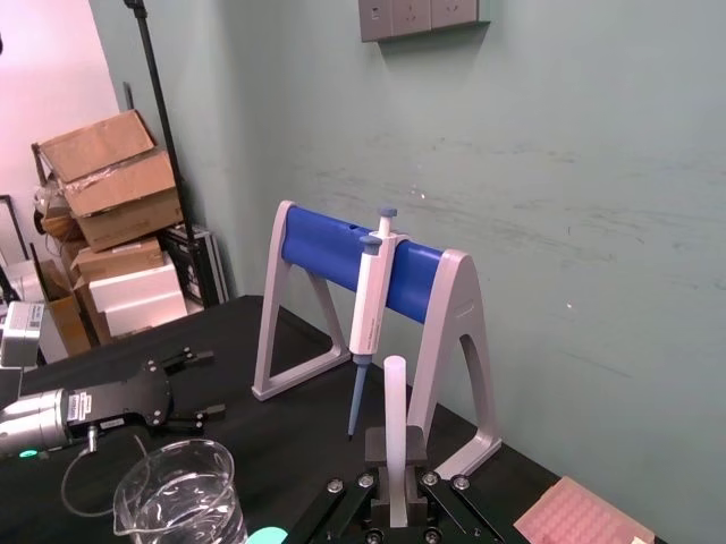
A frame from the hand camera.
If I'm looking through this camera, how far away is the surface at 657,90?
0.544 m

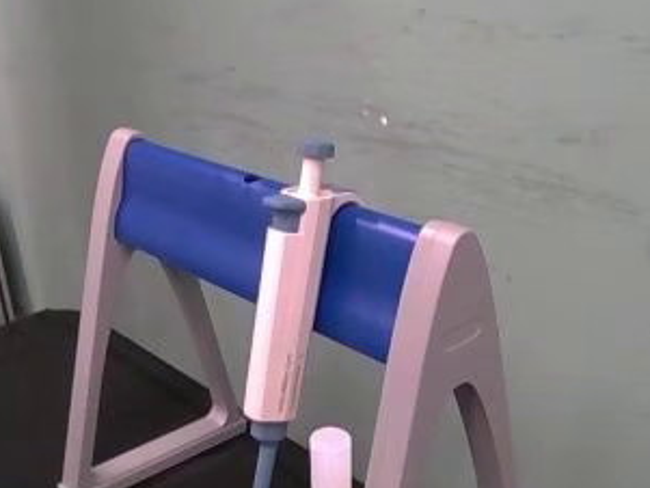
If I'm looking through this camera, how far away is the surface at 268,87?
1.017 m

